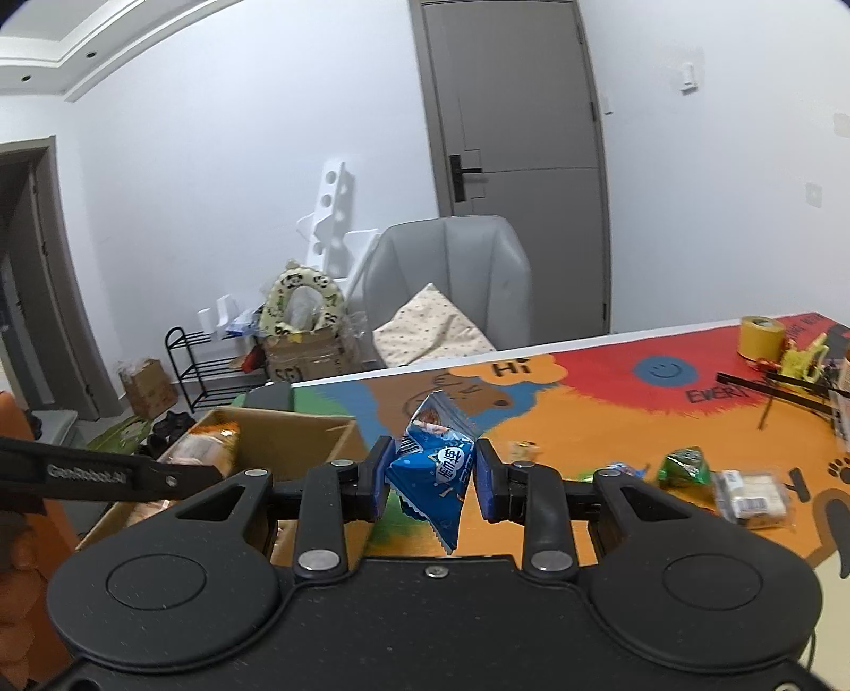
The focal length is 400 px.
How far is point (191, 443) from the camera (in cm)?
19.1
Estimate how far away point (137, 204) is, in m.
1.753
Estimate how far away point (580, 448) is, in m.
0.376
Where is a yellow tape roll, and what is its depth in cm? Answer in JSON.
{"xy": [759, 339], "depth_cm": 43.7}
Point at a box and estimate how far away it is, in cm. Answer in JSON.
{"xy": [281, 442], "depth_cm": 32.2}
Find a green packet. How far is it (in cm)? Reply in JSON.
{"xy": [683, 466], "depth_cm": 27.9}
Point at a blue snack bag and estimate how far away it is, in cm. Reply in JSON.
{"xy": [429, 471], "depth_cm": 11.9}
